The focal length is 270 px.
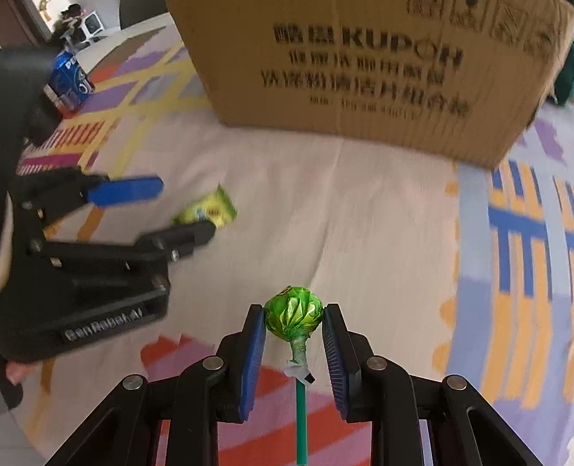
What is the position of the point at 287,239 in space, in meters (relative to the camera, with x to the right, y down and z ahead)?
(0.000, 0.004, 0.167)

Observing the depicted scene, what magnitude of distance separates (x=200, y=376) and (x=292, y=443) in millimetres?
93

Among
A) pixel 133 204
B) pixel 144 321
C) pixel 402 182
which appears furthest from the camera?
pixel 133 204

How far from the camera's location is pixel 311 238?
165 mm

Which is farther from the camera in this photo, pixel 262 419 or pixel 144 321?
pixel 262 419

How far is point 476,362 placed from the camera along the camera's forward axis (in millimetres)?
116

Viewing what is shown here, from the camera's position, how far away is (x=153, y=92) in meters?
0.281

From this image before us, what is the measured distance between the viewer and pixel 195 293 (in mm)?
161

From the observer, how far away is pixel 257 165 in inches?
7.70

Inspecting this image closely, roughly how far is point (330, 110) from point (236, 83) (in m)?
0.069

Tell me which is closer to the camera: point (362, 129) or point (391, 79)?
point (391, 79)

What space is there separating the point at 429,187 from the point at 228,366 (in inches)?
6.54

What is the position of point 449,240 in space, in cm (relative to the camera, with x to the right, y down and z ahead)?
(10.3, 0.4, 15.0)

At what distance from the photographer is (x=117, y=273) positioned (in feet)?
0.318

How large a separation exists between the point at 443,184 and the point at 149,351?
23.0 cm

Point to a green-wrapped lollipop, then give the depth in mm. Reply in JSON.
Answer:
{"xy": [293, 314], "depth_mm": 104}

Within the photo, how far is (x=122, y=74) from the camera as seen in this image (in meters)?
0.344

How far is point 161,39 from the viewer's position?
0.387 m
